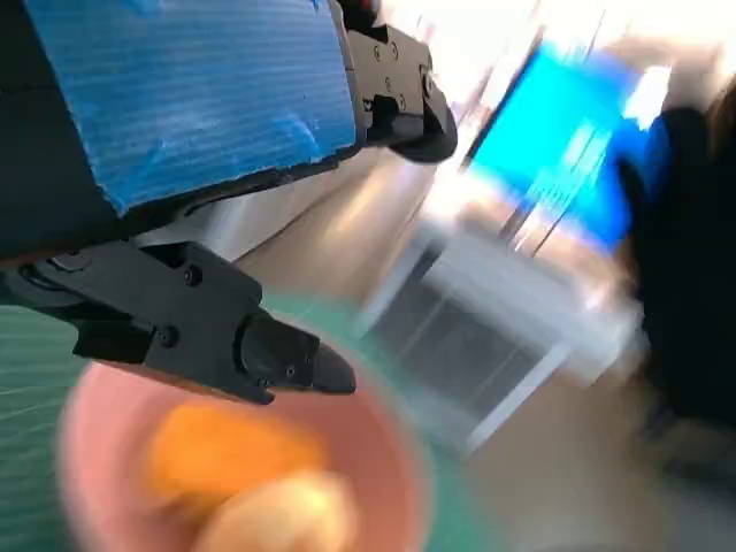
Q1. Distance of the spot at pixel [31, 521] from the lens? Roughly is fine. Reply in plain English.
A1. The camera is separated from the spot at pixel [31, 521] by 24 cm.

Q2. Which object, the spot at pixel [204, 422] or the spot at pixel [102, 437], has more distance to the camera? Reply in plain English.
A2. Depth comparison of the spot at pixel [204, 422] and the spot at pixel [102, 437]: the farther is the spot at pixel [204, 422].

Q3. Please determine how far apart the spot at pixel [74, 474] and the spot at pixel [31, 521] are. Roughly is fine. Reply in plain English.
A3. The Euclidean distance from the spot at pixel [74, 474] to the spot at pixel [31, 521] measures 11 cm.

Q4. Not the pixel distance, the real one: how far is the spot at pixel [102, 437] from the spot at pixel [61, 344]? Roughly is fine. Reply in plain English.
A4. The estimated distance from the spot at pixel [61, 344] to the spot at pixel [102, 437] is 17 cm.

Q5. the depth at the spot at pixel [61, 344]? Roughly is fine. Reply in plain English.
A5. The camera depth at the spot at pixel [61, 344] is 33 cm.

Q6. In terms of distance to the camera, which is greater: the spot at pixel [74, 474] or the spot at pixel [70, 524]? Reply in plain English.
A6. Comparing the spot at pixel [74, 474] with the spot at pixel [70, 524], the object at greater depth is the spot at pixel [70, 524].

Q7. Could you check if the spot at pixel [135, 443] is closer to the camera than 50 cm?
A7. Yes

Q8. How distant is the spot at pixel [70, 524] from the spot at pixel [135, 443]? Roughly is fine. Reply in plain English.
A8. The estimated distance from the spot at pixel [70, 524] to the spot at pixel [135, 443] is 7 cm.

